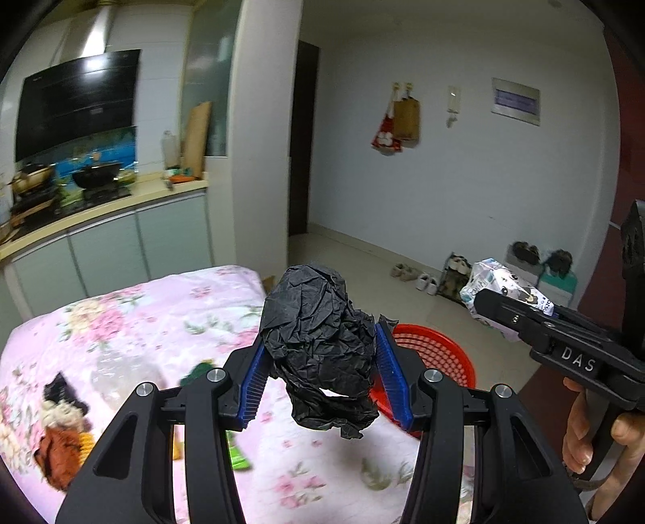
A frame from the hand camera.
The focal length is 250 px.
> Which one is less deep in the scene, pixel (284,442) or pixel (437,333)?
pixel (284,442)
> For this photo, is pixel (131,154) or pixel (331,184) closer to the camera?
pixel (131,154)
> Distance, pixel (494,379) to pixel (293,330)?
approximately 144 centimeters
> Is pixel (494,379) or is pixel (452,291) the farther one from the camera?
pixel (452,291)
